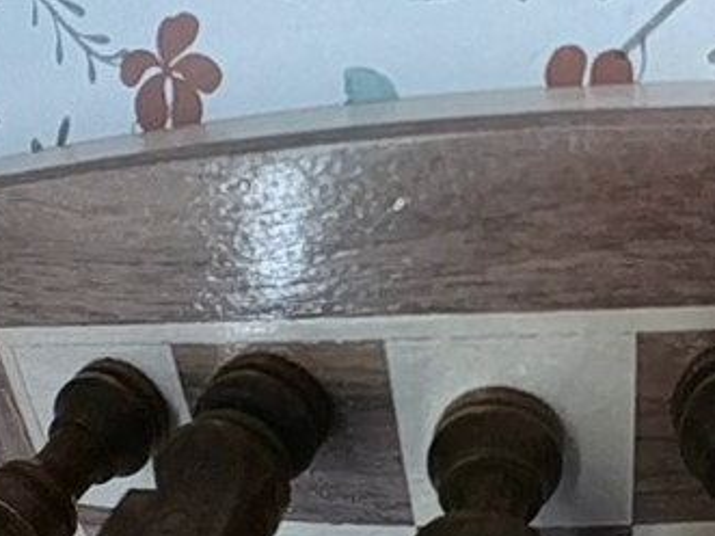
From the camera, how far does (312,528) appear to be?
105 mm

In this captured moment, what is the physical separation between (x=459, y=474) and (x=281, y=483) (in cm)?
2.0

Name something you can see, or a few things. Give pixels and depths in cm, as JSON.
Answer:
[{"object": "board", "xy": [662, 202], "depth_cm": 7.5}]

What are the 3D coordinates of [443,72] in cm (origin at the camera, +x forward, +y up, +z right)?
(10.0, 2.7, 1.2)

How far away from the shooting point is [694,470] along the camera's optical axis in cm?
7.5

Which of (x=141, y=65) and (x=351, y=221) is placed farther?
(x=141, y=65)

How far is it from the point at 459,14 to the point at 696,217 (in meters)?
0.04

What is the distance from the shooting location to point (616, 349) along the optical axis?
0.271 feet

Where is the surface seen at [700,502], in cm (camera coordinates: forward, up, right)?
(8.7, -3.1, 4.5)

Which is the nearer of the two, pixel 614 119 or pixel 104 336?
pixel 614 119

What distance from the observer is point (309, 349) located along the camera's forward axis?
0.306 ft

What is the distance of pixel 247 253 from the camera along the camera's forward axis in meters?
0.09

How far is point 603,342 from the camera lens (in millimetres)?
83

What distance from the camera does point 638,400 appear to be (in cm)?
8.4

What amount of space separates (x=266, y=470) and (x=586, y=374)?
0.04 m

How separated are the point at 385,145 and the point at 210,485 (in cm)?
4.1

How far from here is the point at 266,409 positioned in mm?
88
